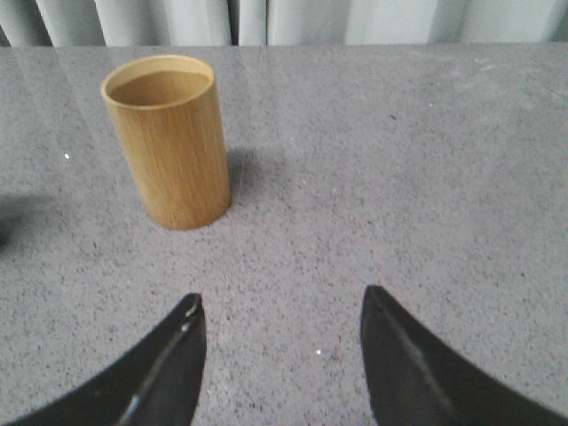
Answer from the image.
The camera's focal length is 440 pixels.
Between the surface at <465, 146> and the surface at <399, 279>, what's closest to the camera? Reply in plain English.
the surface at <399, 279>
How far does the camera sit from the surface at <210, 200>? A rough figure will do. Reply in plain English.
Around 15in.
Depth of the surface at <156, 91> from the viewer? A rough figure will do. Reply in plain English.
Depth: 14in.
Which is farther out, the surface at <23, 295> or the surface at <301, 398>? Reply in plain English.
The surface at <23, 295> is further.
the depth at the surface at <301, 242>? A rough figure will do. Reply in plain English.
The depth is 15in.
